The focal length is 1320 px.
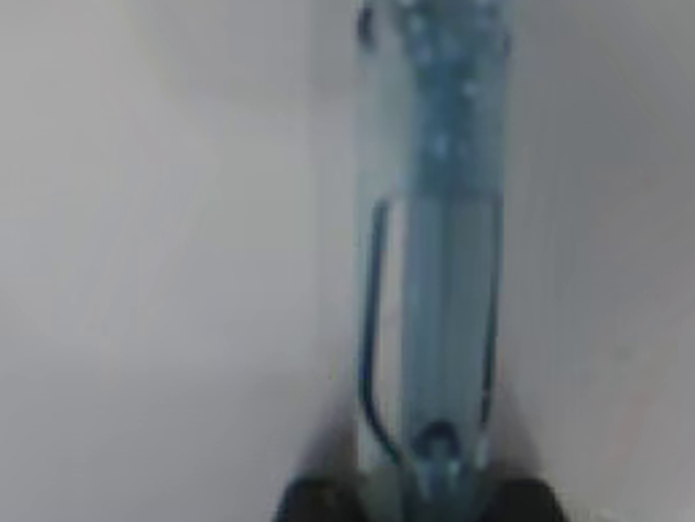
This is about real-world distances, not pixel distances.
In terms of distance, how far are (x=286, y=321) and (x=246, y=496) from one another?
0.061 ft

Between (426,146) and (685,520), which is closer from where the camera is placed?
(426,146)

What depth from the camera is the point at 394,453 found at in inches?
4.50

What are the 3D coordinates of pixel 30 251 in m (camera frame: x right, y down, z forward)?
(-0.027, -0.001, 0.114)

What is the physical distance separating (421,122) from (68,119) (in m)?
0.029

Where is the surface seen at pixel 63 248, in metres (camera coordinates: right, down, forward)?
(-0.024, -0.001, 0.114)

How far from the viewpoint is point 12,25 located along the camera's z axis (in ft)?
0.349

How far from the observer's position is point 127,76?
108mm

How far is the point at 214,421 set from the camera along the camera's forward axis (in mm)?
121

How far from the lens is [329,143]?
0.359 ft

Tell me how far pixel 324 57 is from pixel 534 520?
4.1cm

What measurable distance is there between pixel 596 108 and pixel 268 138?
0.090ft

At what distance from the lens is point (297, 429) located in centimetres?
12.2

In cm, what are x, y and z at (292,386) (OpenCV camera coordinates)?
(-0.5, 1.1, 12.0)

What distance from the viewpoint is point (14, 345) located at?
0.118 m

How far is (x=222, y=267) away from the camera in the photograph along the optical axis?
114 millimetres

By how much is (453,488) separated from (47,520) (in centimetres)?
3.9

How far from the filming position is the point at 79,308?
0.116 metres

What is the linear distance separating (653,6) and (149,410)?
0.185ft
